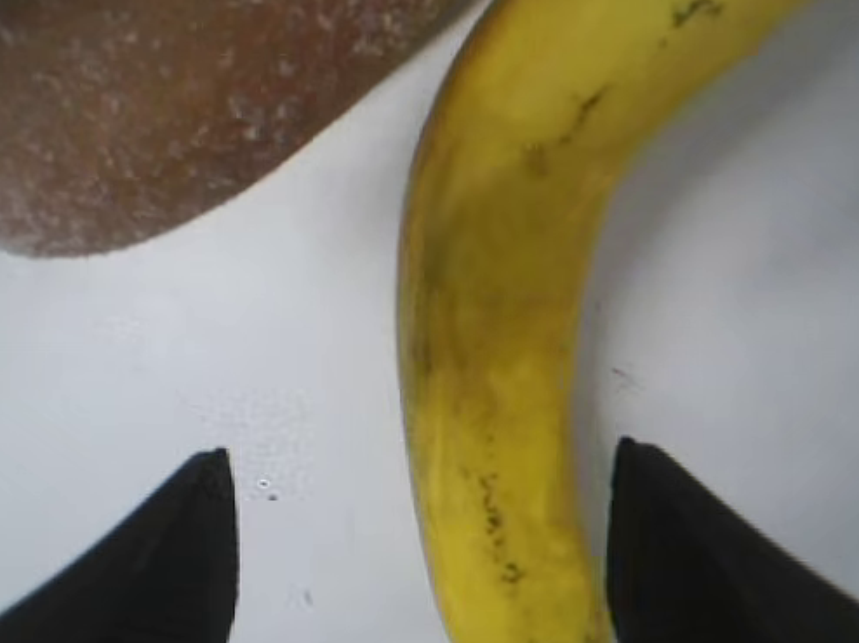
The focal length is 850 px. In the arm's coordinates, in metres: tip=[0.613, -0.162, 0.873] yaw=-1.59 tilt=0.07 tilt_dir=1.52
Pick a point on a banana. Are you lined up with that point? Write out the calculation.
Banana: pixel (505, 292)
Where the gripper would land: (430, 388)
Error right in the image ≈ 0.013 m
Error up in the image ≈ 0.018 m
Image right, in the arm's axes = (cos(yaw), sin(yaw)) = (cos(-1.59), sin(-1.59)) = (-0.019, -1.000)
Image up, in the arm's axes = (-sin(yaw), cos(yaw)) = (1.000, -0.019)
Move = error right × image right + error up × image up = 0.013 × (-0.019, -1.000) + 0.018 × (1.000, -0.019) = (0.018, -0.013) m
Goal = tip + move = (0.613, -0.162) + (0.018, -0.013) = (0.631, -0.175) m
Distance to move = √(0.018² + (-0.013)²) = 0.022 m
Lined up (within 0.02 m)? 0.022 ≥ 0.02, so no
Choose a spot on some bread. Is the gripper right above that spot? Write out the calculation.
Bread: pixel (179, 66)
Where the gripper would land: (430, 388)
Error right in the image ≈ -0.033 m
Error up in the image ≈ 0.058 m
Image right, in the arm's axes = (cos(yaw), sin(yaw)) = (cos(-1.59), sin(-1.59)) = (-0.019, -1.000)
Image up, in the arm's axes = (-sin(yaw), cos(yaw)) = (1.000, -0.019)
Move = error right × image right + error up × image up = -0.033 × (-0.019, -1.000) + 0.058 × (1.000, -0.019) = (0.059, 0.032) m
Goal = tip + move = (0.613, -0.162) + (0.059, 0.032) = (0.672, -0.130) m
Distance to move = √(0.059² + 0.032²) = 0.067 m
Lined up (within 0.02 m)? 0.067 ≥ 0.02, so no
